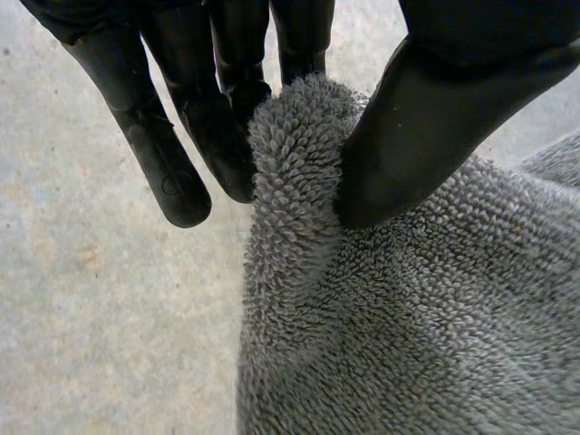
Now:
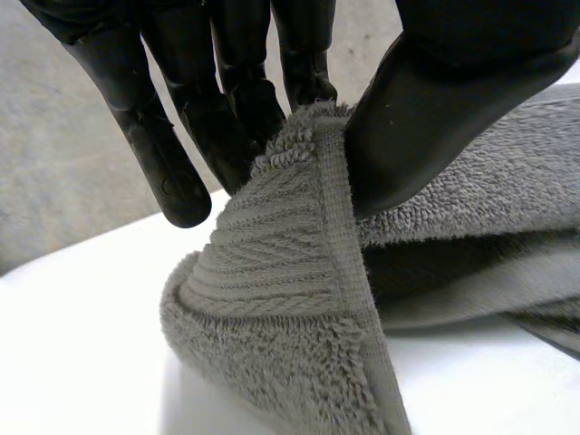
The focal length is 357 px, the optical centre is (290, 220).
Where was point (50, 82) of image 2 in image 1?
[29, 400]
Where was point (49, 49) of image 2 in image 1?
[36, 367]
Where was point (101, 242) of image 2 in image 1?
out of view
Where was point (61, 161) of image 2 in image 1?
out of view
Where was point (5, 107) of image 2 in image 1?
out of view
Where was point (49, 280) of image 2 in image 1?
out of view
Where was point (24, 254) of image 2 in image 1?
out of view
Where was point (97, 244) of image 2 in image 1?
out of view
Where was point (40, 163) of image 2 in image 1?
out of view
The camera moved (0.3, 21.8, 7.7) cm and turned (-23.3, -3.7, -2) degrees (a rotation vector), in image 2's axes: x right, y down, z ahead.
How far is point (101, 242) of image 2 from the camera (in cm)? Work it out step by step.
In image 1: out of view, so can't triangulate
Depth by eye ≈ 55.2 cm
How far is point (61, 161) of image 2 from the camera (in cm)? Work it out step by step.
In image 1: out of view, so can't triangulate
Depth by eye ≈ 53.7 cm
